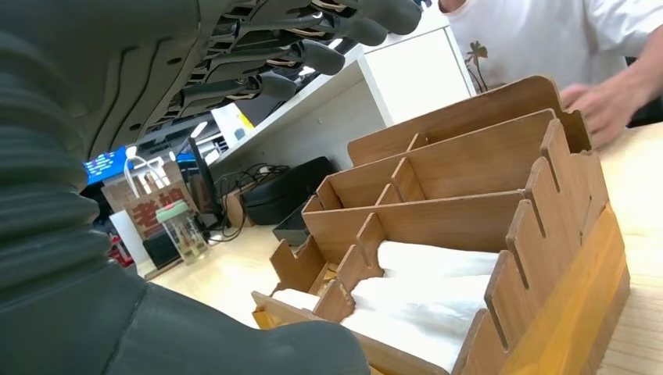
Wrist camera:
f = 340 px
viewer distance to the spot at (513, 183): 19.0 centimeters
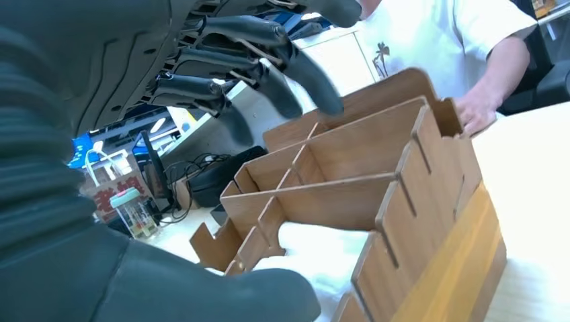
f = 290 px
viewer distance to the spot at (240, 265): 17.9 centimeters
